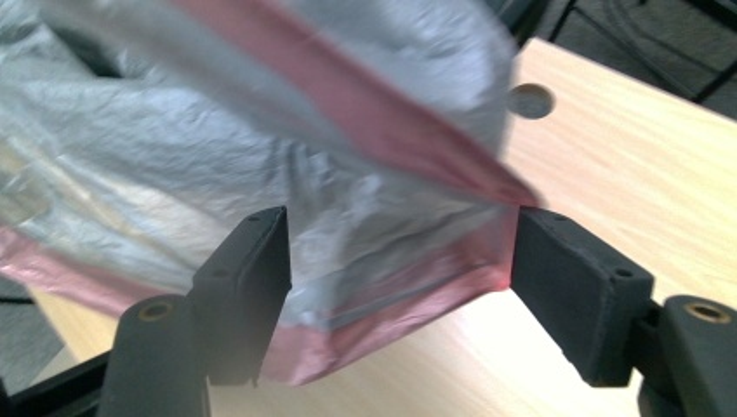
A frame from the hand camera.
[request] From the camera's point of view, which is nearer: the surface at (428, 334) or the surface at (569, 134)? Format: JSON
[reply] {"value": "surface at (428, 334)"}
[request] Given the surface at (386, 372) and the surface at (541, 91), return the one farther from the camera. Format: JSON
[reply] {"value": "surface at (541, 91)"}
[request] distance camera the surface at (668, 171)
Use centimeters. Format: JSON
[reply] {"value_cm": 37.0}
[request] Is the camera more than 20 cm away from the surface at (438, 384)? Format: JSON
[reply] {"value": true}
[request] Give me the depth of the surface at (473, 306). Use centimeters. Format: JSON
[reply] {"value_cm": 34.6}
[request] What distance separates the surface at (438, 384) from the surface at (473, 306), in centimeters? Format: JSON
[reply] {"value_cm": 7.5}
